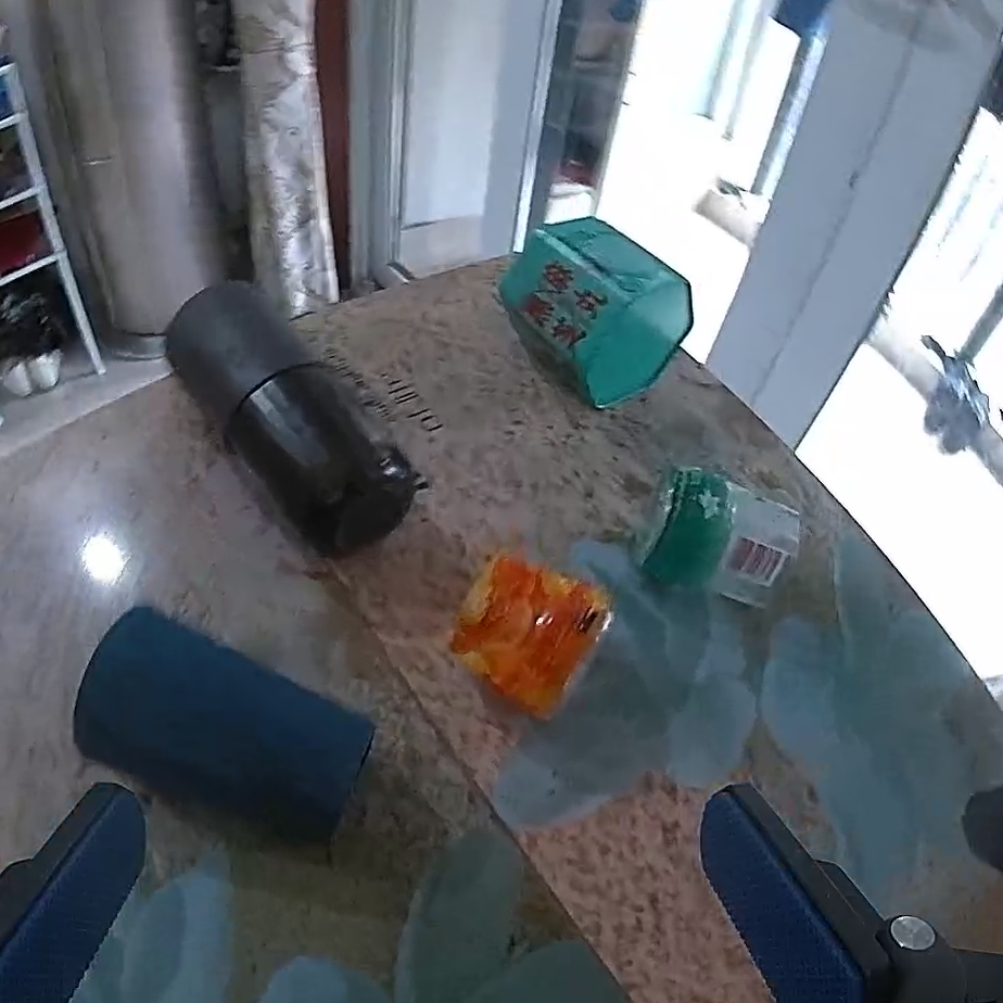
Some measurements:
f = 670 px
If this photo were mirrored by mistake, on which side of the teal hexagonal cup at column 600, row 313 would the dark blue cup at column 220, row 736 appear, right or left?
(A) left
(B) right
(B) right

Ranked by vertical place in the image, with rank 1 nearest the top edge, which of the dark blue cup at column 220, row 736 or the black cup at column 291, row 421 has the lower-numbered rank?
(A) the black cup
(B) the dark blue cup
(A) the black cup

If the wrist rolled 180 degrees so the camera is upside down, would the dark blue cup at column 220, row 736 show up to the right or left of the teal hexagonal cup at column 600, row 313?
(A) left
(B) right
(B) right

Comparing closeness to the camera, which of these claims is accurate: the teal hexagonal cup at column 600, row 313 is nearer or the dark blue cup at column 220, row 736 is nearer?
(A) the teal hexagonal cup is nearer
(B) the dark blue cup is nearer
(B) the dark blue cup is nearer

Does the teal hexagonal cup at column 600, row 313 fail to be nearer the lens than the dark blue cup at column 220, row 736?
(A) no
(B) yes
(B) yes

